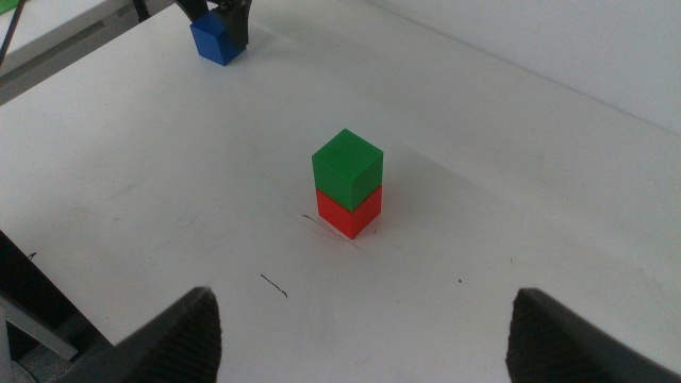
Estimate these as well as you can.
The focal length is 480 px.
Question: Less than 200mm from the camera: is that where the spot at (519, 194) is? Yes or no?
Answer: No

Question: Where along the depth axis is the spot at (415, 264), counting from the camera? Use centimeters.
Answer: 50.3cm

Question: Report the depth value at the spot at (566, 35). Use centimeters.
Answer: 61.6cm

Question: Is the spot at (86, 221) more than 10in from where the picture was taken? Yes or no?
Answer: Yes

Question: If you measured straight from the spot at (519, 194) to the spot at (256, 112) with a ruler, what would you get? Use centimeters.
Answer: 35.3cm

